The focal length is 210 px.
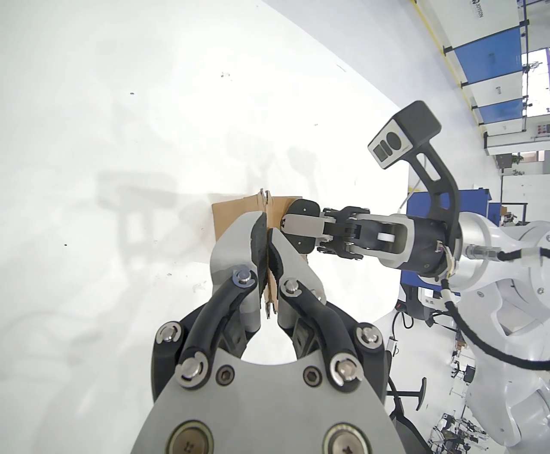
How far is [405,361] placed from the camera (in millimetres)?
2729

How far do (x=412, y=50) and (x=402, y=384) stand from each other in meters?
4.34

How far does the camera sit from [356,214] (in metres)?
0.19

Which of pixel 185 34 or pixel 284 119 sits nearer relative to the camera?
pixel 185 34

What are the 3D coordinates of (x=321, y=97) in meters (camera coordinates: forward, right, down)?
(0.358, 0.096, -0.241)

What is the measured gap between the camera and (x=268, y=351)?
0.33 meters

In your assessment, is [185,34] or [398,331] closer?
[185,34]

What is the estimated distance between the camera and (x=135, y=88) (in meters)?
0.19

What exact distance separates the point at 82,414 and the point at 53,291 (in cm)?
13.8

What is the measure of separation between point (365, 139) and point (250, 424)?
0.53m

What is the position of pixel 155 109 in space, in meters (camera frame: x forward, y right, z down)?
(0.207, -0.116, -0.128)

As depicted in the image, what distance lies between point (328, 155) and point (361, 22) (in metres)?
2.09

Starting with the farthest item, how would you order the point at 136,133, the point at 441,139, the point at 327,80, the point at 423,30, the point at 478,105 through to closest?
the point at 478,105 > the point at 441,139 > the point at 423,30 > the point at 327,80 > the point at 136,133

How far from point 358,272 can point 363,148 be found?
283 millimetres

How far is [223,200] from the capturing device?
0.26 metres

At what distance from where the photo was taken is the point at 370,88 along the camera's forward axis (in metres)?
0.45

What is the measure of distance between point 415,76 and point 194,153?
10.547ft

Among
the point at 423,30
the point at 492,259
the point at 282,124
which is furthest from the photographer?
the point at 423,30

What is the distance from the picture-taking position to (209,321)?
0.236 ft

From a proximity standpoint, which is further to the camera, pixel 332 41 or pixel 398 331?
pixel 398 331

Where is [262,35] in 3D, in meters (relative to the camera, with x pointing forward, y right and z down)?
(0.276, -0.007, -0.279)

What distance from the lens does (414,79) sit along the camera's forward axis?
223.3 cm

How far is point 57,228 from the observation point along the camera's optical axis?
16.8 cm
